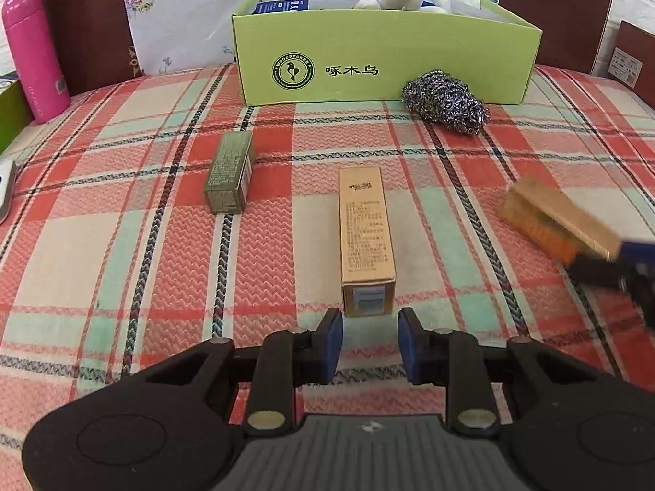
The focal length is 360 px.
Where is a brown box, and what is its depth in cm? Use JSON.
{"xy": [368, 276], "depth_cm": 15.4}
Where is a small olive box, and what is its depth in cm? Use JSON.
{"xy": [230, 172], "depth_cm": 20.9}
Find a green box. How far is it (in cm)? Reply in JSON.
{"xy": [491, 55], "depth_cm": 28.8}
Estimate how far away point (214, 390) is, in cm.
7.1
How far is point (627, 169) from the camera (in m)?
0.29
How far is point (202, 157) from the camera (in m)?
0.25
